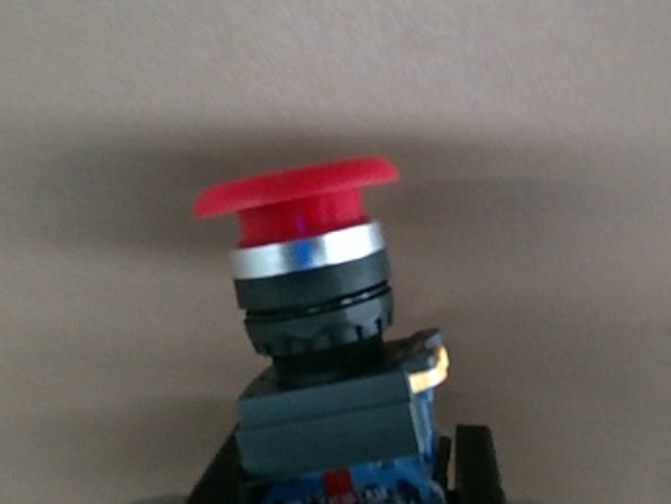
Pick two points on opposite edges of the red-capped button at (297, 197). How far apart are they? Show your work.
Physical size: about 1.3 cm
Opposite edges: (292, 169), (304, 236)
Size in pixels = sqrt((304 - 292)^2 + (236 - 169)^2) = 68 px
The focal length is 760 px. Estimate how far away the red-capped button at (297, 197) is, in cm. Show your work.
Distance from the camera = focal length * physical size / size in pixels = 760 * 1.3 / 68 = 14.5 cm
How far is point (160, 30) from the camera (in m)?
0.176
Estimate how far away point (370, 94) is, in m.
0.181
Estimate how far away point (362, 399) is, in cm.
13.1
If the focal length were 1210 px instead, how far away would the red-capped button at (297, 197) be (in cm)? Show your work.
Distance from the camera = focal length * physical size / size in pixels = 1210 * 1.3 / 68 = 23.1 cm
